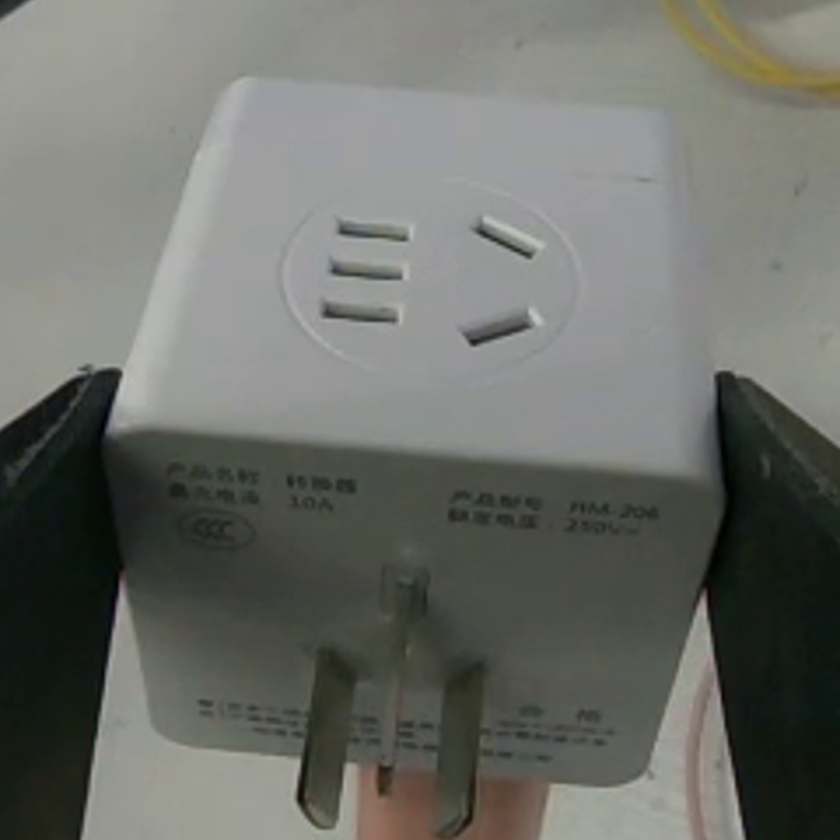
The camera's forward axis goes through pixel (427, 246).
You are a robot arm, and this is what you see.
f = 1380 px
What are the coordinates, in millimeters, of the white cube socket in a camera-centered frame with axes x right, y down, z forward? (-1, 19, 125)
